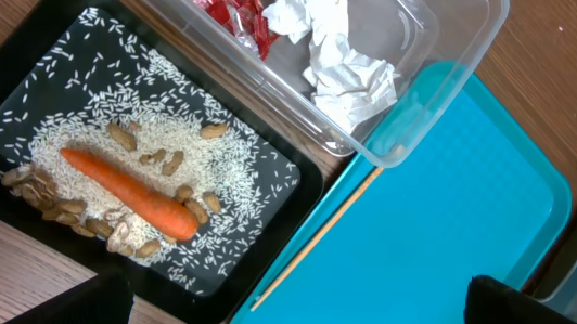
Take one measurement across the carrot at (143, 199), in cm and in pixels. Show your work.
Real span ≈ 13.0 cm
Endpoints: (66, 148), (194, 233)
Apparent span = √((194 − 66)² + (233 − 148)²) = 154 px
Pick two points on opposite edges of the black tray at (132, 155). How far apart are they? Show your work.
Real span ≈ 19.5 cm
Endpoints: (56, 248), (202, 73)
Apparent span = √((202 − 56)² + (248 − 73)²) = 228 px
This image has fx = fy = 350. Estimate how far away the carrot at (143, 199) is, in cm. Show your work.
Distance from the camera = focal length × real span ÷ apparent span = 350 × 13.0 ÷ 154 = 29.5 cm
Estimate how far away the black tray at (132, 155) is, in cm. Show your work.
Distance from the camera = focal length × real span ÷ apparent span = 350 × 19.5 ÷ 228 = 29.9 cm
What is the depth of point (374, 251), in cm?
40.5
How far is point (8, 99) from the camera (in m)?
0.285
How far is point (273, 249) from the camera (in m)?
0.359
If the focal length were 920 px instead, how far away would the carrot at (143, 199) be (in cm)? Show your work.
Distance from the camera = focal length × real span ÷ apparent span = 920 × 13.0 ÷ 154 = 77.7 cm
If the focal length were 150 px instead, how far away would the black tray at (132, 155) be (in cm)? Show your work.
Distance from the camera = focal length × real span ÷ apparent span = 150 × 19.5 ÷ 228 = 12.8 cm
